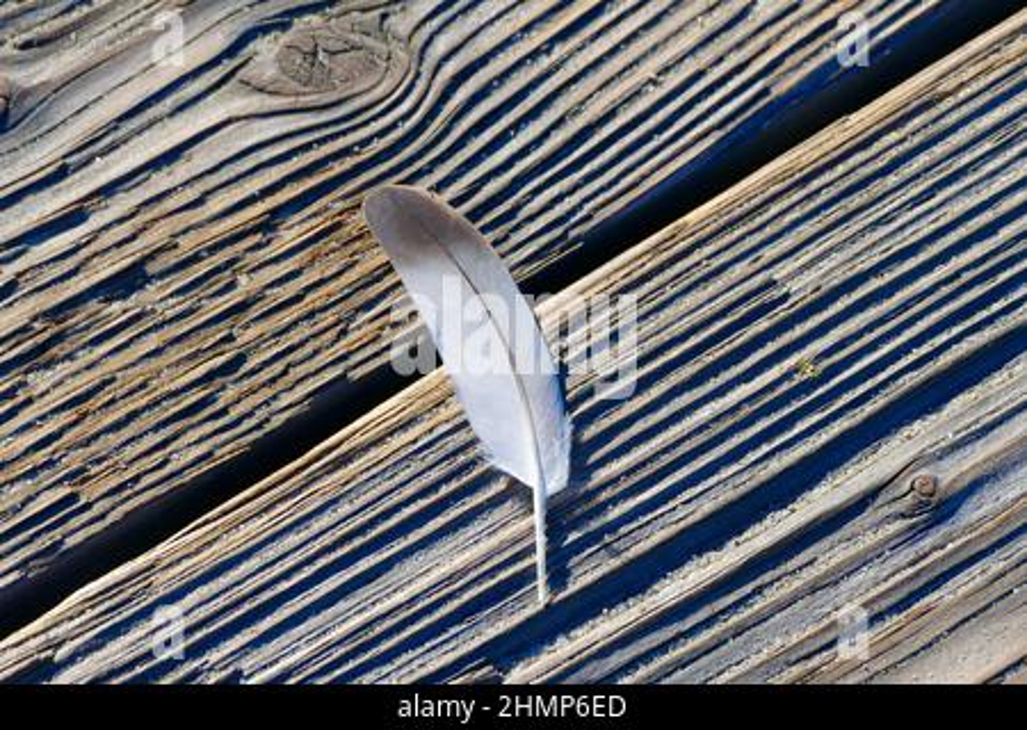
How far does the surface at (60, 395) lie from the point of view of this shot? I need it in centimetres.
~41.9 centimetres
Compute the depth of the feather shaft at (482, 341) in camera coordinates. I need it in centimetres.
~42.3 centimetres
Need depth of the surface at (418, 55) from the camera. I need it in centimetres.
~41.5 centimetres
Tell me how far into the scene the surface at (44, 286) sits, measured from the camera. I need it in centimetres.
~41.6 centimetres
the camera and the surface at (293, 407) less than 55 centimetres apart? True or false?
True
